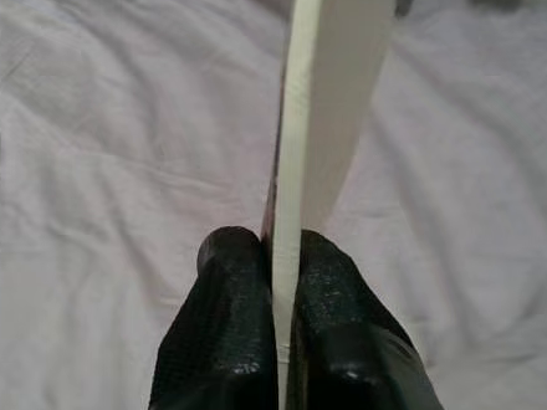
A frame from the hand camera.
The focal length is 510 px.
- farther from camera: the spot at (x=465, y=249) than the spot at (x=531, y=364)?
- Yes.
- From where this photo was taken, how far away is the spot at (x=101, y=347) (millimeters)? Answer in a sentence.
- The depth is 355 millimetres.
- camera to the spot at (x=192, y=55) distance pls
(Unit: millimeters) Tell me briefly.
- Close to 694 millimetres.
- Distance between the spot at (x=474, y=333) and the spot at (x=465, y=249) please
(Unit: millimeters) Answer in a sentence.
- The distance is about 87 millimetres.
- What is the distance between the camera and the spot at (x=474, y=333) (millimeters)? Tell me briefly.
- About 351 millimetres.
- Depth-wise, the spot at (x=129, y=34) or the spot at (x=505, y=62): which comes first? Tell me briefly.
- The spot at (x=505, y=62).
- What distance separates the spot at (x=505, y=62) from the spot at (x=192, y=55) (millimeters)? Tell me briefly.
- Best guess: 405 millimetres.
